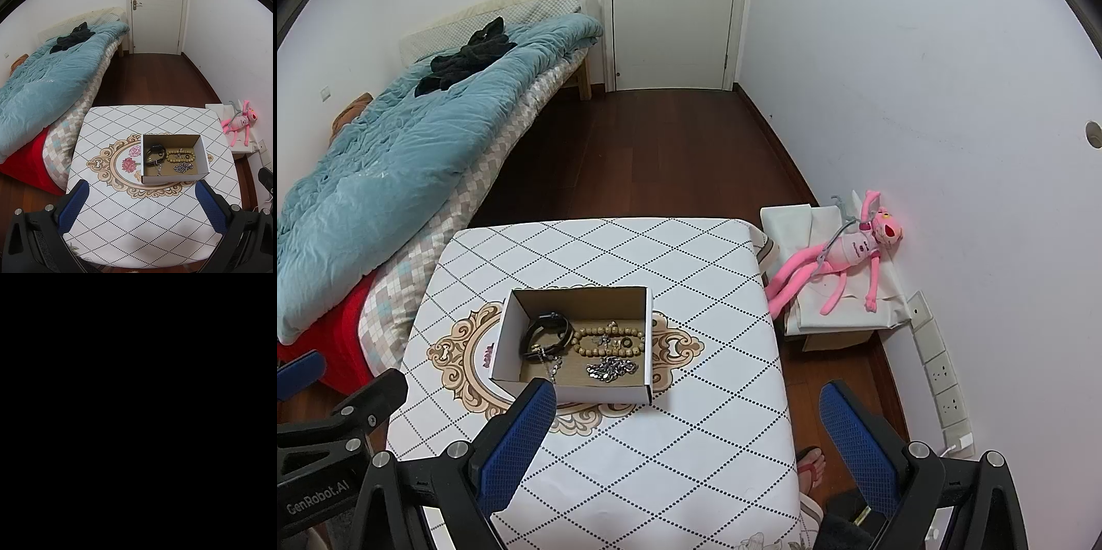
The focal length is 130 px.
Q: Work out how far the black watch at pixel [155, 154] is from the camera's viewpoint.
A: about 15.5 inches
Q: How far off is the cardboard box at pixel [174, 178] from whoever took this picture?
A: about 12.1 inches
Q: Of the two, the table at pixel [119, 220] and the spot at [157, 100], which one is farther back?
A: the spot at [157, 100]
